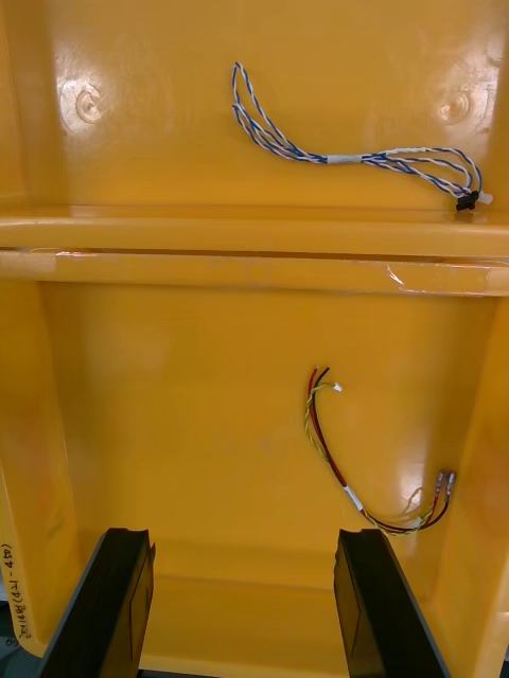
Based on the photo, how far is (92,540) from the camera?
0.35 m

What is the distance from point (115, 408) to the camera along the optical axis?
0.31m

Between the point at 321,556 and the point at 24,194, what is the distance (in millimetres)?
344

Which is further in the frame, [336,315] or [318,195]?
[336,315]

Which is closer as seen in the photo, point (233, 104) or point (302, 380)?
point (233, 104)

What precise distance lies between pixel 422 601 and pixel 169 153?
0.39 meters

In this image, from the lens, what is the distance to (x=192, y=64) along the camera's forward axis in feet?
0.77

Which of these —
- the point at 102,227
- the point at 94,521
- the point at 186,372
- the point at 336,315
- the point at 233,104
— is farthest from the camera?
the point at 94,521

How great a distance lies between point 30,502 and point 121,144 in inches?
9.75

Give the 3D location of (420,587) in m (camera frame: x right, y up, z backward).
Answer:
(0.143, -0.204, -0.339)

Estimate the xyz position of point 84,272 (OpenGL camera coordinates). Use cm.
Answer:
(-8.2, 3.4, -21.3)

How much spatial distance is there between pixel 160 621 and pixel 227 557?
0.224ft

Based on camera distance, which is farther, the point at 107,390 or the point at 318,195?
the point at 107,390

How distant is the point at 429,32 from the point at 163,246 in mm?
181

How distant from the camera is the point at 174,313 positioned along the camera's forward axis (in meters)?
0.28

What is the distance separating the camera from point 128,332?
290mm

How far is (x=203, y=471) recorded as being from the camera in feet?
1.05

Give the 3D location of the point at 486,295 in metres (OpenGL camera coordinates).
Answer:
(0.116, 0.021, -0.200)

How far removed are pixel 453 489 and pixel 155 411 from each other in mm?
226

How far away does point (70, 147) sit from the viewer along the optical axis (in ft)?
0.83

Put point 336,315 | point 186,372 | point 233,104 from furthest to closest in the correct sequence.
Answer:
point 186,372, point 336,315, point 233,104

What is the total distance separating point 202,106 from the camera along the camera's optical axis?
241 mm

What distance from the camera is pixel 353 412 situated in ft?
0.97
